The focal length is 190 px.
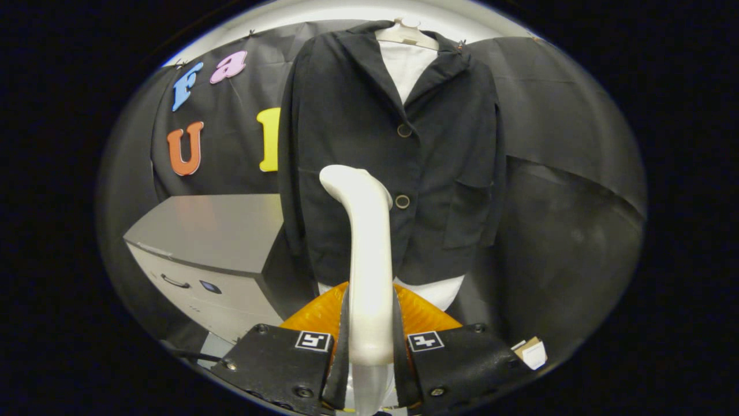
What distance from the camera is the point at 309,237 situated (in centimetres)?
30.1

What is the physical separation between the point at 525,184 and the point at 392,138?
520 mm

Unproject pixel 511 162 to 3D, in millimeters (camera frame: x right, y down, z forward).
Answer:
(478, -195, 494)

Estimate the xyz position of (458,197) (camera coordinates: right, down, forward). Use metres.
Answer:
(0.145, -0.028, 0.300)

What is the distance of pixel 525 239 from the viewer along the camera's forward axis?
49.3 cm

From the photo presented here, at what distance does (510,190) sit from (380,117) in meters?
0.56

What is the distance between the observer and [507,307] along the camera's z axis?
0.56m

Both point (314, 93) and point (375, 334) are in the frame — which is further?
point (314, 93)

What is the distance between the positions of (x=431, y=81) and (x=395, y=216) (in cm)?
26.8

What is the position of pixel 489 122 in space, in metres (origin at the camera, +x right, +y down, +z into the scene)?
(0.221, -0.196, 0.264)

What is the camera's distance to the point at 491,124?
0.876 ft

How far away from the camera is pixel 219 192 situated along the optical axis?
619mm

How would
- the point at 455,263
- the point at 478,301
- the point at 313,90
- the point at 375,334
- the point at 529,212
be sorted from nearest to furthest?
the point at 375,334, the point at 313,90, the point at 455,263, the point at 529,212, the point at 478,301

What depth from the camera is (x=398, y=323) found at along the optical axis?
0.268ft

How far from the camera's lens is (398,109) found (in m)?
0.22

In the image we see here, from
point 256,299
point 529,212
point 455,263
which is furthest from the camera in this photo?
point 529,212

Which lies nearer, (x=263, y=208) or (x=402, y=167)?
(x=402, y=167)

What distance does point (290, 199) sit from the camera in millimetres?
304

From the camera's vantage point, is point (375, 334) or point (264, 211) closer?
point (375, 334)

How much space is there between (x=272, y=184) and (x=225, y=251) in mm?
536

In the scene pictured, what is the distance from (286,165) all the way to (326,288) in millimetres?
278

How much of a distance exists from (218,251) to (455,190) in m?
0.42

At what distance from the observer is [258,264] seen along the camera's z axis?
8.58 inches
